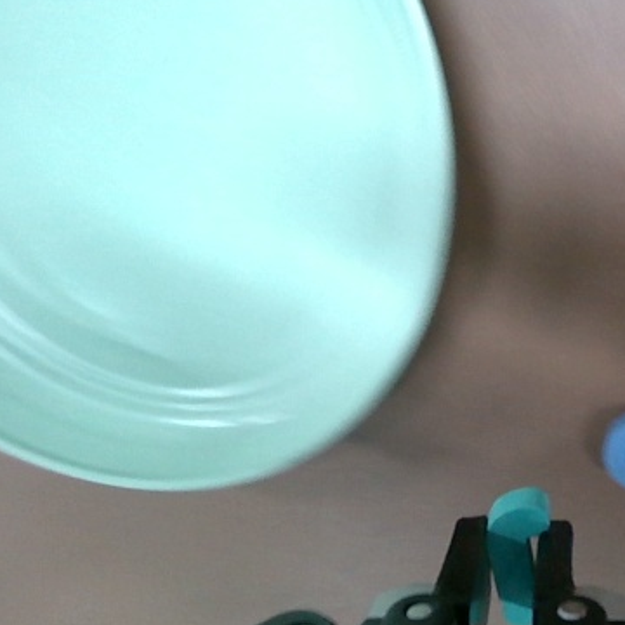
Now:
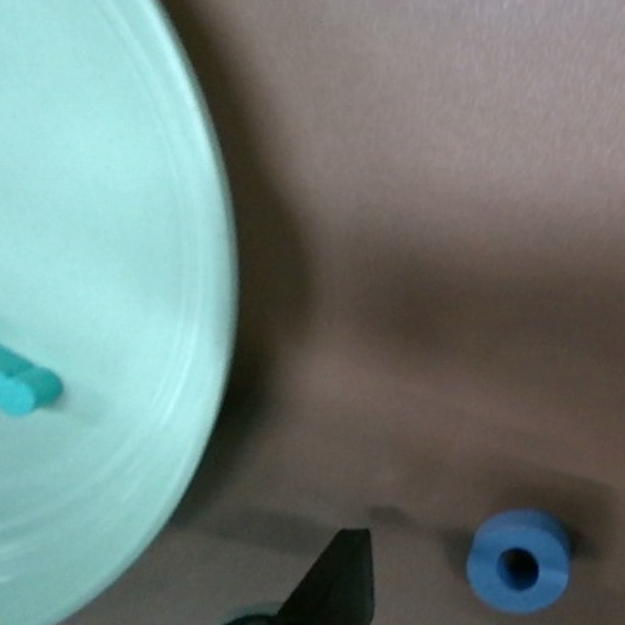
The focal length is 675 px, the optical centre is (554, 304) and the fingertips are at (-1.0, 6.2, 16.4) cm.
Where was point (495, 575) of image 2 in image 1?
out of view
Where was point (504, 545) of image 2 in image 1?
out of view
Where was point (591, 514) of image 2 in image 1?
out of view
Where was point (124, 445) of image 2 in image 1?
[337, 338]
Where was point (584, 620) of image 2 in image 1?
out of view
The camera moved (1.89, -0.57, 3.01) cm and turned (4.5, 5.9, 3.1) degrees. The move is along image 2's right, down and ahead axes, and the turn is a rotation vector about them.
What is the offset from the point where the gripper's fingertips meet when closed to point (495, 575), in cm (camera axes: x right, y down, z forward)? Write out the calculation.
Same point in image 1: out of view, so can't triangulate
Depth by eye ≈ 16.1 cm
Right of the camera = (x − centre x) × depth ÷ focal length = (495 − 554) × 16.1 ÷ 675 = -1.4 cm
Down from the camera = (y − centre y) × depth ÷ focal length = (575 − 304) × 16.1 ÷ 675 = 6.5 cm
From the fingertips = (right, down, depth) − fingertips = (-1.4, 6.5, 16.1) − (-1.0, 6.2, 16.4) = (-0.4, 0.3, -0.3) cm
Between the fingers? yes
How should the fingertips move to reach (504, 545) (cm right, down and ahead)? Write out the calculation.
Same point in image 1: out of view, so can't triangulate
Depth by eye ≈ 15.9 cm
Right of the camera = (x − centre x) × depth ÷ focal length = (504 − 554) × 15.9 ÷ 675 = -1.2 cm
Down from the camera = (y − centre y) × depth ÷ focal length = (545 − 304) × 15.9 ÷ 675 = 5.7 cm
From the fingertips = (right, down, depth) − fingertips = (-1.2, 5.7, 15.9) − (-1.0, 6.2, 16.4) = (-0.2, -0.5, -0.5) cm
Between the fingers? yes
